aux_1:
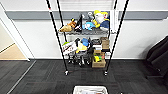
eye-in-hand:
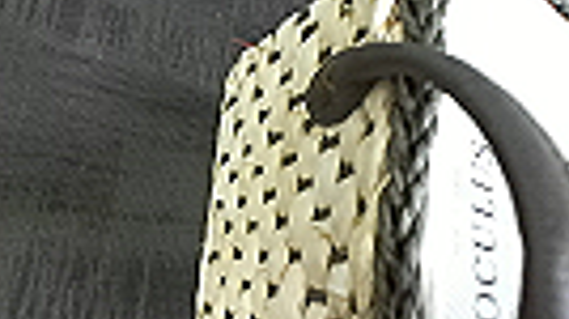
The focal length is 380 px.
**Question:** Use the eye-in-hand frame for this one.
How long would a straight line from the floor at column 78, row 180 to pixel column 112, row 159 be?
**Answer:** around 2.2 inches

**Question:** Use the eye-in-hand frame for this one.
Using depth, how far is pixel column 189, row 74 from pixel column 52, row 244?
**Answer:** around 13.6 inches

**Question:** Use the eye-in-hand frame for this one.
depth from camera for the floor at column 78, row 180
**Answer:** around 22.2 inches

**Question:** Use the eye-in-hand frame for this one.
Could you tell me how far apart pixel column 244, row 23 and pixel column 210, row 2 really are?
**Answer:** around 3.0 inches

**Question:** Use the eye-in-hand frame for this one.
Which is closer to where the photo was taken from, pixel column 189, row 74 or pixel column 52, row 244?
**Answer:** pixel column 52, row 244

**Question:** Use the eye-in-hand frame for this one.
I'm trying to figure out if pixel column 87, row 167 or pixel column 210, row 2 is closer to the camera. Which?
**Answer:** pixel column 87, row 167

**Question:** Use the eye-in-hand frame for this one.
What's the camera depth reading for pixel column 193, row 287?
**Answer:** around 24.6 inches

